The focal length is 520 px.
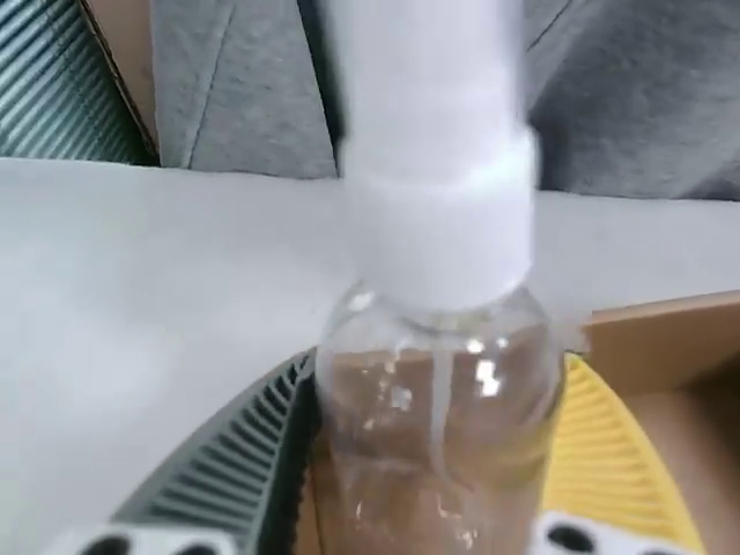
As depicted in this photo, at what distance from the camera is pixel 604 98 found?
0.265 m

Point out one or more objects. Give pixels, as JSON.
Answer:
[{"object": "clear bottle", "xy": [435, 383]}]

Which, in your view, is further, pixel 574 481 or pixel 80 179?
pixel 80 179

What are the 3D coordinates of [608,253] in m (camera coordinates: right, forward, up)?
(0.114, 0.252, 0.012)

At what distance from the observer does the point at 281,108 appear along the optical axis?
0.837 ft

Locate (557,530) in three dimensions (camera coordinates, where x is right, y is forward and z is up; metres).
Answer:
(0.026, 0.075, -0.036)

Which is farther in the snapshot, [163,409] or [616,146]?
[616,146]

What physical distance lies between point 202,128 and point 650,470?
24.6 cm

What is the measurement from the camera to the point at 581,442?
9.9 centimetres

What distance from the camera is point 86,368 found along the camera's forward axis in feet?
0.671

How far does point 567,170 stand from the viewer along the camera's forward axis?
0.953 ft

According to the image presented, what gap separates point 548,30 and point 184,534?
0.826 ft

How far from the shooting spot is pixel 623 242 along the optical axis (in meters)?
0.257

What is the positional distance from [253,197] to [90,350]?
0.357 feet

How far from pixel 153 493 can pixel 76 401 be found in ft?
0.442

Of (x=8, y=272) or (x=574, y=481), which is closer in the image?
(x=574, y=481)

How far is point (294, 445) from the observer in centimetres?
10.5

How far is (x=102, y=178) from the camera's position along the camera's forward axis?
279 millimetres
